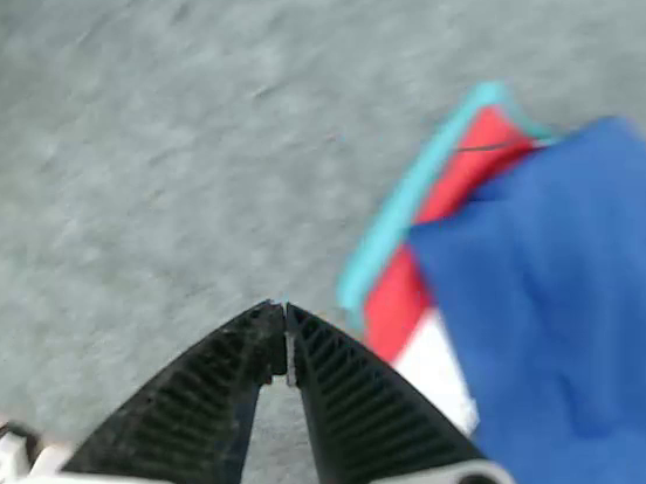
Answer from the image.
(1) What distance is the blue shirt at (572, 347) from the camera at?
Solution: around 261 mm
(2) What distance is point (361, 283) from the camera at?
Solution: around 263 mm
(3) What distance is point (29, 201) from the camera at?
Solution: around 248 mm
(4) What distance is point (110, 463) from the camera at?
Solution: around 82 mm
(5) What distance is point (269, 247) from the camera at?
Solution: around 271 mm
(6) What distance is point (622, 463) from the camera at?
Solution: around 272 mm
